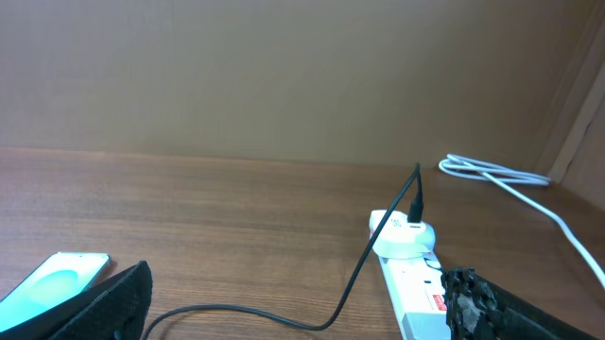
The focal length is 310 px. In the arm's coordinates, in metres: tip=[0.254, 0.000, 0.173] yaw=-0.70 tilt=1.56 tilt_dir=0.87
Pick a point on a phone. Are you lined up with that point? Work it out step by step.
Phone: pixel (70, 270)
Where the gripper would land, going straight down: below the picture
Gap right in the picture ≈ -0.233 m
Gap up in the picture ≈ 0.174 m
Picture right, in the arm's axes = (cos(yaw), sin(yaw)) = (cos(-0.70), sin(-0.70)) = (0.765, -0.644)
Picture up, in the arm's axes = (-sin(yaw), cos(yaw)) = (0.644, 0.765)
Move = gap right · picture right + gap up · picture up = -0.233 · (0.765, -0.644) + 0.174 · (0.644, 0.765) = (-0.066, 0.283) m
Goal = tip + move = (0.254, 0.000) + (-0.066, 0.283) = (0.188, 0.283) m
Length of the move = √((-0.066)² + 0.283²) = 0.291 m
Lined up (within 0.02 m)? 0.291 ≥ 0.02, so no
